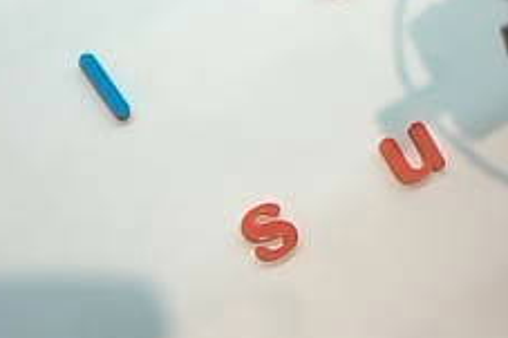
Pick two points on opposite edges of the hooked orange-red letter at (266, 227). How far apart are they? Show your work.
True span ≈ 2.4 cm
Edges: (253, 206), (284, 256)
Apparent span = √((284 - 253)² + (256 - 206)²) = 59 px
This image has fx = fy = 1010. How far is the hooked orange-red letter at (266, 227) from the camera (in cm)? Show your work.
Depth = focal length · true span / apparent span = 1010 · 2.4 / 59 = 41.1 cm
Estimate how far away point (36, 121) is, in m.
0.418
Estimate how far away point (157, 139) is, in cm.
42.4
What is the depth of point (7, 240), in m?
0.404
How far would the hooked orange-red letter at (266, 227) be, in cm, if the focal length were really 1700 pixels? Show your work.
Depth = focal length · true span / apparent span = 1700 · 2.4 / 59 = 69.2 cm
